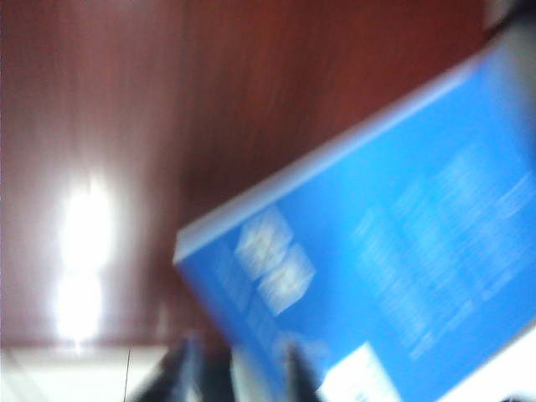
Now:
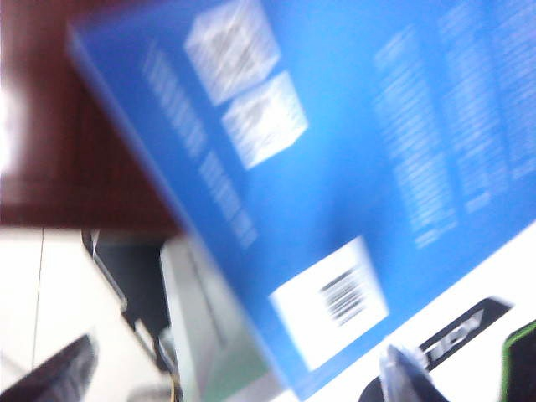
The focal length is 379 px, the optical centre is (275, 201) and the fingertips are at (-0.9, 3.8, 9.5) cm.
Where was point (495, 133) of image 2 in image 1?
[456, 270]
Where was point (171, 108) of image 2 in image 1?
[228, 287]
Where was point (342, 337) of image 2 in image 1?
out of view
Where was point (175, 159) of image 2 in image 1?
[231, 315]
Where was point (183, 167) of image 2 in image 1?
[236, 319]
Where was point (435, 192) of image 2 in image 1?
[415, 317]
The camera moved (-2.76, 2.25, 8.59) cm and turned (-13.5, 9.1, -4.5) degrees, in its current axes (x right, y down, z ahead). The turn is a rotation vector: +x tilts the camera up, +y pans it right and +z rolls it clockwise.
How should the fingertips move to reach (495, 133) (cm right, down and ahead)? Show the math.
In image 1: (456, 270)
Lens distortion: small
With the camera's turn undone = (456, 270) rotated by (13.5, -9.1, 4.5) degrees = (382, 189)
Disparity in x = 382 − 495 = -113 px
Pixels from centre = 382 − 275 = 107 px
Depth = (focal length × move right − pixels from centre × move ahead) / disparity = (379 × (-2.76) − 107 × 8.59) / (-113) = (-1046.04 − 919.13) / (-113) = -1965.17 / (-113) = 17.4 cm
Right of the camera = (x − centre x) × depth / focal length = (495 − 275) × 17.4 / 379 = 10.1 cm
Down from the camera = (y − centre y) × depth / focal length = (133 − 201) × 17.4 / 379 = -3.1 cm
Offset = (right, down, depth) − fingertips = (10.1, -3.1, 17.4) − (-0.9, 3.8, 9.5) = (11.0, -6.9, 7.9) cm
If I closed now, would that point be between the fingertips? no
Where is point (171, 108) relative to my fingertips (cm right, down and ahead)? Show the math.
In image 1: (228, 287)
Lens distortion: small
With the camera's turn undone = (228, 287) rotated by (13.5, -9.1, 4.5) degrees = (164, 191)
Disparity in y = 191 − 108 = 83 px
Pixels from centre = 191 − 201 = -10 px
Depth = (focal length × move down − pixels from centre × move ahead) / disparity = (379 × 2.25 − (-10) × 8.59) / 83 = (852.75 − (-85.9)) / 83 = 938.65 / 83 = 11.3 cm
Right of the camera = (x − centre x) × depth / focal length = (171 − 275) × 11.3 / 379 = -3.1 cm
Down from the camera = (y − centre y) × depth / focal length = (108 − 201) × 11.3 / 379 = -2.8 cm
Offset = (right, down, depth) − fingertips = (-3.1, -2.8, 11.3) − (-0.9, 3.8, 9.5) = (-2.2, -6.6, 1.8) cm
If I closed now, would that point be between the fingertips? no
